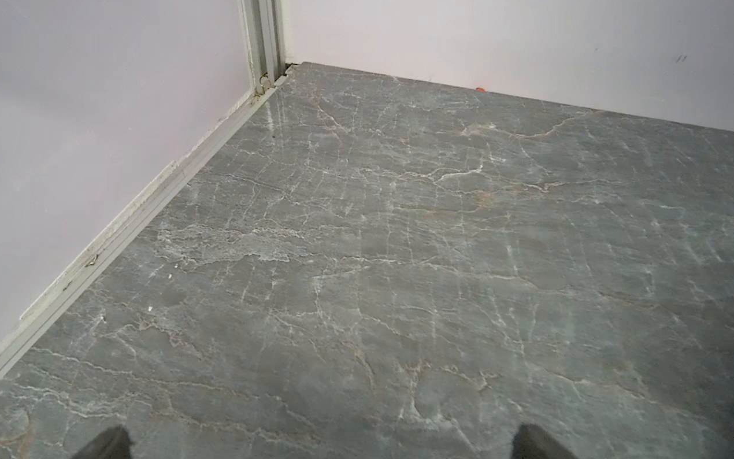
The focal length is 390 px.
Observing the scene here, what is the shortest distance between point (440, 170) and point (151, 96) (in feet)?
0.83

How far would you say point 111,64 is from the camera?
27.3 centimetres

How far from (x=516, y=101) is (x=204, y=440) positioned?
0.37 meters

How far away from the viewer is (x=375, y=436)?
0.605 feet

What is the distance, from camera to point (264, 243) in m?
0.26

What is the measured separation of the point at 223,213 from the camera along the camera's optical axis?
27.3cm

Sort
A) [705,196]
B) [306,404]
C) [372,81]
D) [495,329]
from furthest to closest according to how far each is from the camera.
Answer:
1. [372,81]
2. [705,196]
3. [495,329]
4. [306,404]

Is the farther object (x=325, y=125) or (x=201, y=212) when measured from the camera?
(x=325, y=125)

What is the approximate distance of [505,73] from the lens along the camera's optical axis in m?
0.41

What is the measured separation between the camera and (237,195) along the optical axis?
28.7 centimetres

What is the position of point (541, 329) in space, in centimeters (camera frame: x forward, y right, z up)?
(23.0, 9.4, -5.2)

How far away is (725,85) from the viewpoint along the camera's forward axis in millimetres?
375

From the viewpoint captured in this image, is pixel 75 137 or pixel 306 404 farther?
pixel 75 137

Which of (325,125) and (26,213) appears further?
(325,125)

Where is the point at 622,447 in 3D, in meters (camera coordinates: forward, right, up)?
(0.193, 0.112, -0.091)

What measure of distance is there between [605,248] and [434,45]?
247 mm

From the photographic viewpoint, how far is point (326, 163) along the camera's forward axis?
1.044 ft

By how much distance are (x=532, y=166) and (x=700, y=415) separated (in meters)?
0.18

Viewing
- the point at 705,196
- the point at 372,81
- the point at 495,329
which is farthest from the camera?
the point at 372,81

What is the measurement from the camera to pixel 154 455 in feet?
0.55

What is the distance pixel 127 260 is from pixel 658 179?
1.272 feet

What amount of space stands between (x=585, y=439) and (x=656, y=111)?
323mm

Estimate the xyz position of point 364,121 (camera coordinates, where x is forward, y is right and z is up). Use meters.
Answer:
(0.363, -0.004, 0.094)
